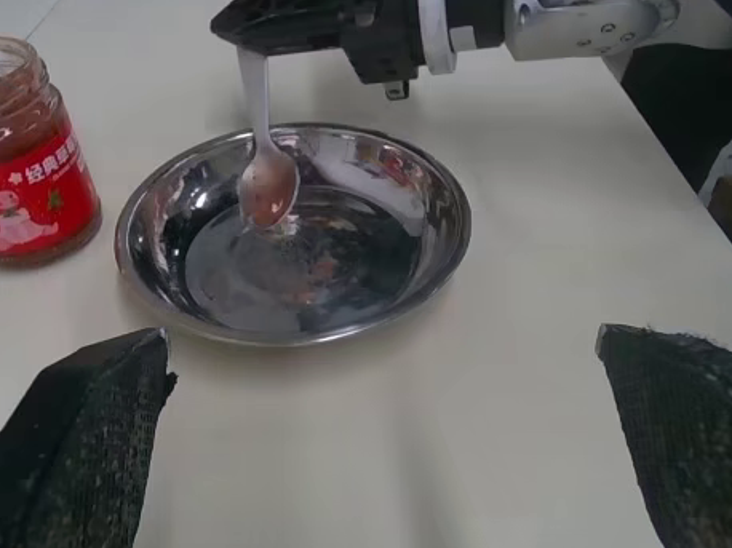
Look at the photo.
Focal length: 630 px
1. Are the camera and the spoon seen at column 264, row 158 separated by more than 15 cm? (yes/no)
Yes.
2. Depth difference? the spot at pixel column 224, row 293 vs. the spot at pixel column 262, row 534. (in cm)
Approximately 7.0 cm.
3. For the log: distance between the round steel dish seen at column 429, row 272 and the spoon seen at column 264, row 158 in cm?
Approximately 10.3 cm.
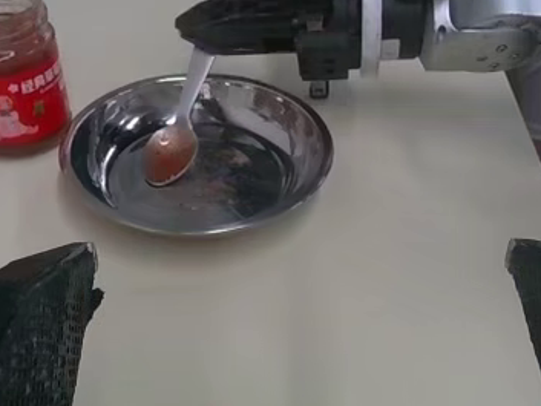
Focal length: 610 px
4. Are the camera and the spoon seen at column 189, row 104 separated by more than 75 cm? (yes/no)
No.
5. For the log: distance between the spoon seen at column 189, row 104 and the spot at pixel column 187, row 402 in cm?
Approximately 18.1 cm.
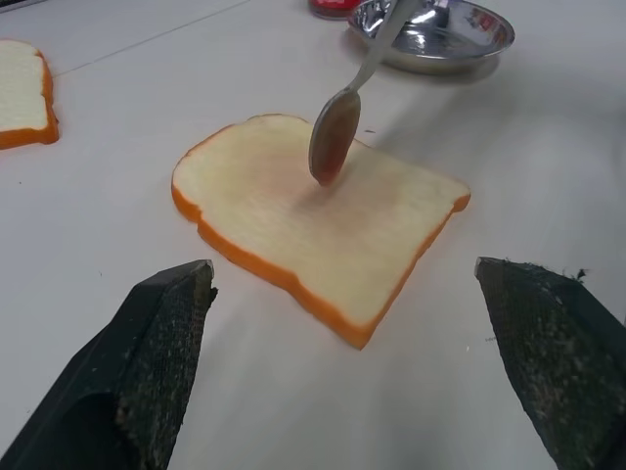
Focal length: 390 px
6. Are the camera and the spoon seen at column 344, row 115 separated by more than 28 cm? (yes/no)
No.
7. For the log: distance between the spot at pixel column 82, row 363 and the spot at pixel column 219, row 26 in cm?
Approximately 37.3 cm.
